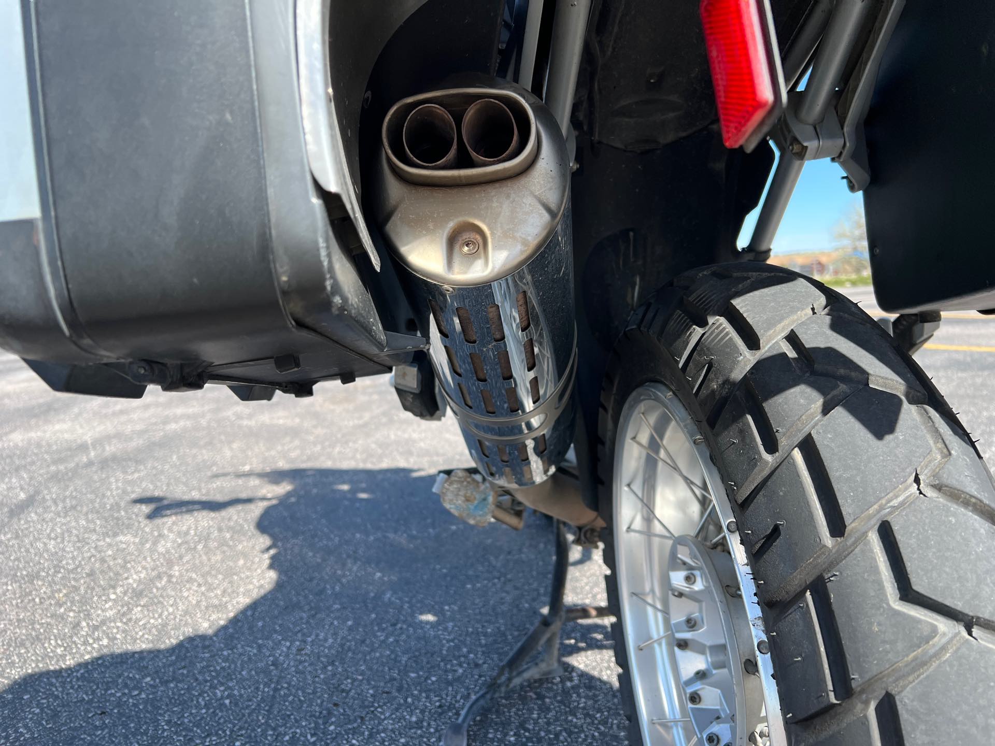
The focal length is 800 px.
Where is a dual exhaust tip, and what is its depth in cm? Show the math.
Position in the image: (462, 134)
Opposite edges: (384, 144), (535, 126)
Size in pixels = √((535 − 384)² + (144 − 126)²) = 152 px
Physical size ≈ 10.5 cm
Distance = focal length × physical size ÷ size in pixels = 800 × 10.5 ÷ 152 = 55.3 cm
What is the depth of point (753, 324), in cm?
62.4
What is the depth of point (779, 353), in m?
0.600
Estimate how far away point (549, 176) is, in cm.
55.8
